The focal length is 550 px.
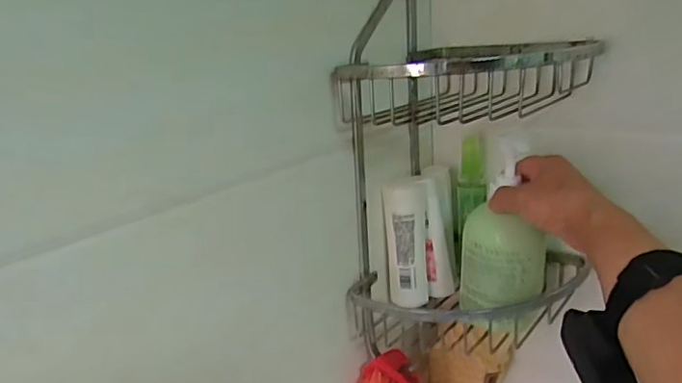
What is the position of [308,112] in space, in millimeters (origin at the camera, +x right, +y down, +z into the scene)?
(-29, -71, 496)

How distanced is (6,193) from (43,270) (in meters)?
0.05

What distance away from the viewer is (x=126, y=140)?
384 millimetres

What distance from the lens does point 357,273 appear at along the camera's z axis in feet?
1.91

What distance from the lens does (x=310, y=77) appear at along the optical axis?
1.621ft

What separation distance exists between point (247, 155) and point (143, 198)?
0.328 feet

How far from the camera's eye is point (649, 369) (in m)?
0.32

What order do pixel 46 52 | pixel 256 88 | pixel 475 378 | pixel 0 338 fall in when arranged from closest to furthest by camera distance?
pixel 0 338, pixel 46 52, pixel 256 88, pixel 475 378

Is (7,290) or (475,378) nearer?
(7,290)

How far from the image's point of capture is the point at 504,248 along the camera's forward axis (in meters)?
0.53

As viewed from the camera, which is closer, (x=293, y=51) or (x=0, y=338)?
(x=0, y=338)

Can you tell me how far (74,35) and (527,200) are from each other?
360 millimetres

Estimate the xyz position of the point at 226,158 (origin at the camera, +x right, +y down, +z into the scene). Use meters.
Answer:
(-0.092, -0.027, 0.446)

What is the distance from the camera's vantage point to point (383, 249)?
617mm

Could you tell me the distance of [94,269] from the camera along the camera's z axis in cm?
36.2

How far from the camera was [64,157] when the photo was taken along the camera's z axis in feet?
1.15

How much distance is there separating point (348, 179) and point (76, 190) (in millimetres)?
263

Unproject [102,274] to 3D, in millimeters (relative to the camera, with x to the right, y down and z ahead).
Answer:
(-159, 55, 367)

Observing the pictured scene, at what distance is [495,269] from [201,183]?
0.28 meters

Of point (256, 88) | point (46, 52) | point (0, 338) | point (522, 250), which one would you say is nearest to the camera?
point (0, 338)

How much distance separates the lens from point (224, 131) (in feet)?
1.46

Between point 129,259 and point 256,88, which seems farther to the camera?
point 256,88

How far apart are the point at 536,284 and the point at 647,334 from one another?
8.47 inches
